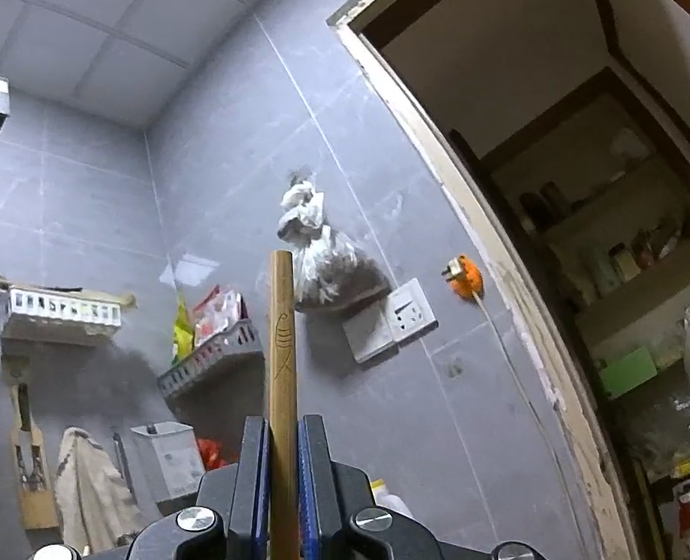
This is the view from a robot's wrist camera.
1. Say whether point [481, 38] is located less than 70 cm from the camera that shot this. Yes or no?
No
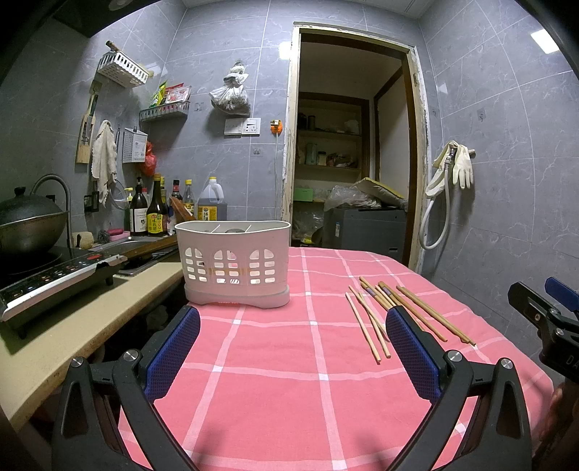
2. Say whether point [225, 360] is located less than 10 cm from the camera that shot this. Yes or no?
No
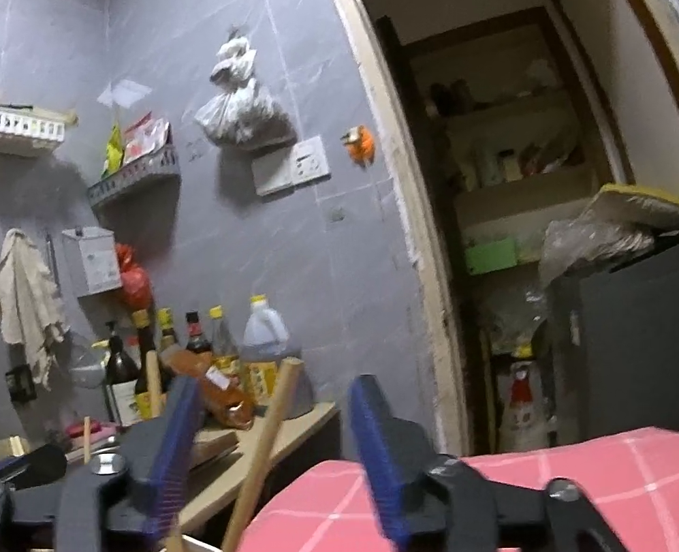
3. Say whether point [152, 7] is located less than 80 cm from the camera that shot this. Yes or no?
No
